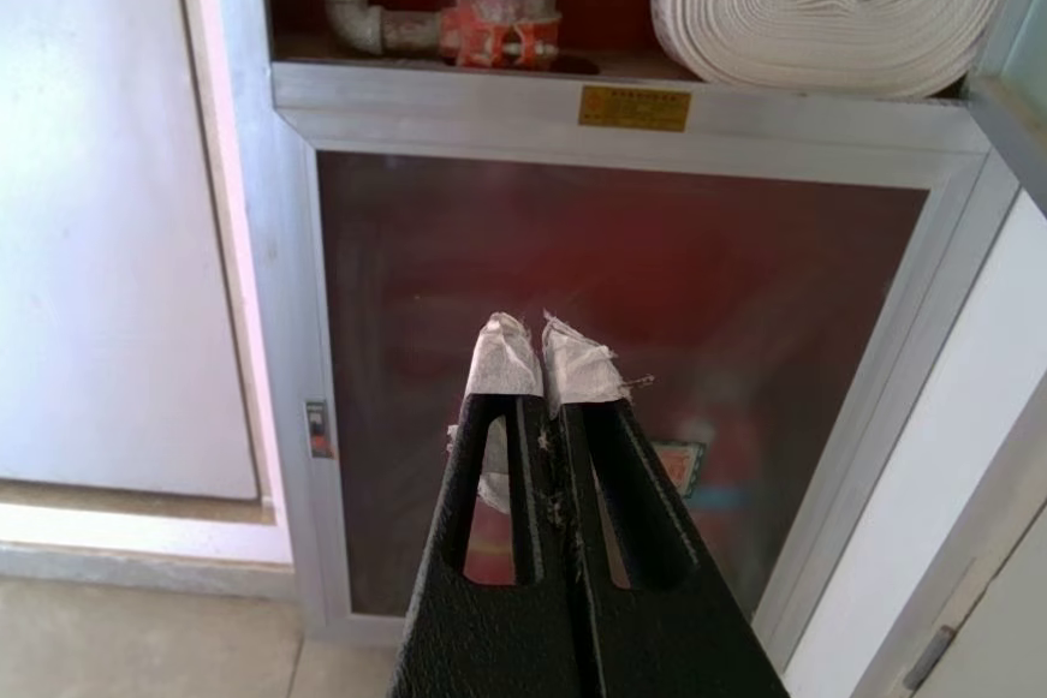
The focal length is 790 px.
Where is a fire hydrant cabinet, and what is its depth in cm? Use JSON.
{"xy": [614, 103], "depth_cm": 67.4}
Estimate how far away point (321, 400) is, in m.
0.89
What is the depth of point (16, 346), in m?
1.16
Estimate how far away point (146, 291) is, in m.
1.08
